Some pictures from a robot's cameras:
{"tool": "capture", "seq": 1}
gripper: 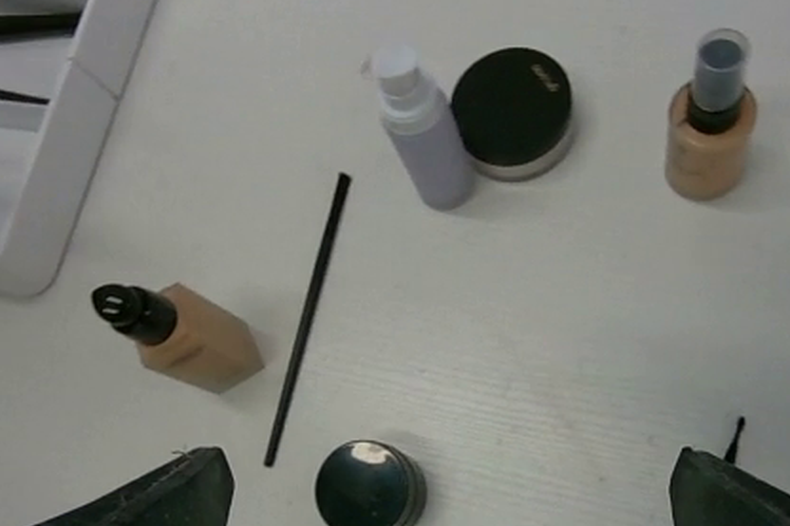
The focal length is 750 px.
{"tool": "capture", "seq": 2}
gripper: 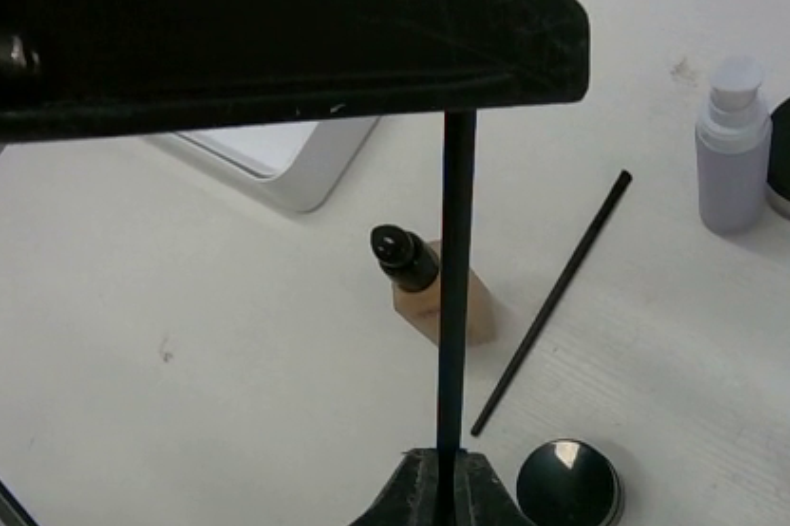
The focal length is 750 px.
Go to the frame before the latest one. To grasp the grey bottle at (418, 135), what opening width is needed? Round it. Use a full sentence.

A grasp on the grey bottle at (418, 135) requires a jaw opening of about 1 inch.

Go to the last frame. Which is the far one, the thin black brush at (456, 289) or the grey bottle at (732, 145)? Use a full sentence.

Checking the thin black brush at (456, 289) against the grey bottle at (732, 145), the farther from the camera turns out to be the grey bottle.

